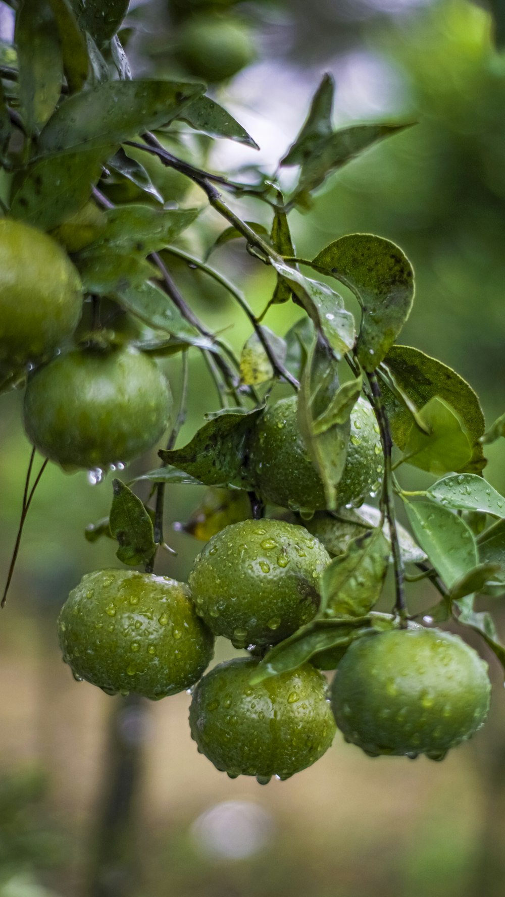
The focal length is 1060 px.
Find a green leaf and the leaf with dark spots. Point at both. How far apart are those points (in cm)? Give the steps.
Green leaf: at (312, 410), depth ≈ 39.9 cm
Leaf with dark spots: at (372, 289), depth ≈ 44.3 cm
Offset in the image plane ≈ 5.9 cm
Depth offset = 44.3 - 39.9 = 4.4 cm
Distance = sqrt(offset in the image plane^2 + depth offset^2) = sqrt(5.9^2 + 4.4^2) = 7.4 cm
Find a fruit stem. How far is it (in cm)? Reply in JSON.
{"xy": [389, 494], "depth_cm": 41.3}
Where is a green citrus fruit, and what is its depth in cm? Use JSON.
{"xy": [411, 691], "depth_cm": 39.1}
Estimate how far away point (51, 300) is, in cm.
40.5
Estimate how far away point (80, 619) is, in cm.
47.3
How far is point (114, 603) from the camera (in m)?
0.47
